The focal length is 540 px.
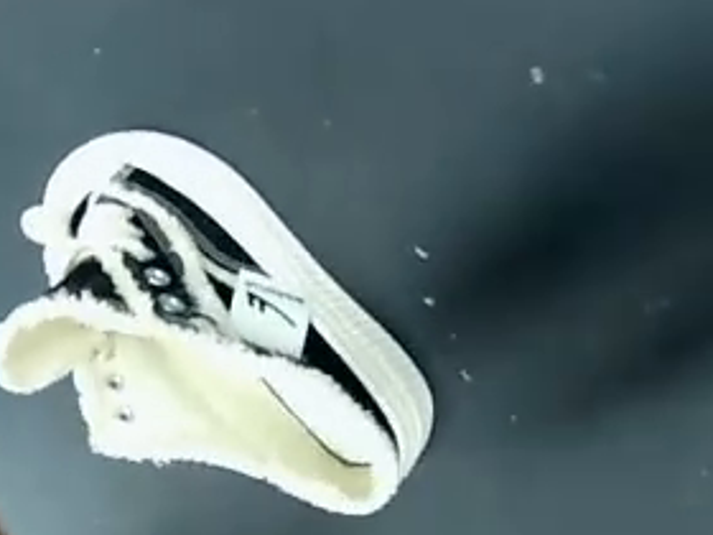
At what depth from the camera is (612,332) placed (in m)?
0.212

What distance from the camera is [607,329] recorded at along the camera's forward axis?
0.701 feet

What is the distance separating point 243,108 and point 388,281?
11.8cm

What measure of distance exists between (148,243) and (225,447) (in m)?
0.106

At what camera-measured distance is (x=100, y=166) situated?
0.264 meters

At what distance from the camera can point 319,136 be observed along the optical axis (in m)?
0.256

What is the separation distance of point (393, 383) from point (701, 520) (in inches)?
6.76

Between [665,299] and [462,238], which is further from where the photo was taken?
[462,238]

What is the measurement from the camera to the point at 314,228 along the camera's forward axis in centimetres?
26.9

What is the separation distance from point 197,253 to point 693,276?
0.218 m

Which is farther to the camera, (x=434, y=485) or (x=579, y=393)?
(x=434, y=485)

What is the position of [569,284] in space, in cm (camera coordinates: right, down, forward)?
(9.1, 0.3, 21.8)

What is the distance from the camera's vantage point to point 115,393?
0.788 ft

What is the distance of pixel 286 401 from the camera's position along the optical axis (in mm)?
284

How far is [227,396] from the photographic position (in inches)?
10.75

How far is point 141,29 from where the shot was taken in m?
0.290

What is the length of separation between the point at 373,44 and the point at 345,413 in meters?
0.168

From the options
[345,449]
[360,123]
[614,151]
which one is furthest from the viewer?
[345,449]

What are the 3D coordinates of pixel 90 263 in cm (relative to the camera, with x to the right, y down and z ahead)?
(-11.5, -0.6, 21.6)

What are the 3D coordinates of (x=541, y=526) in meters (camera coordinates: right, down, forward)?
(0.101, 0.125, 0.242)

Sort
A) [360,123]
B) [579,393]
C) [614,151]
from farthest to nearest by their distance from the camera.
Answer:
[360,123] → [579,393] → [614,151]

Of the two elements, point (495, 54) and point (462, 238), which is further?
point (462, 238)

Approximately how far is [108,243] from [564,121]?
0.201 m
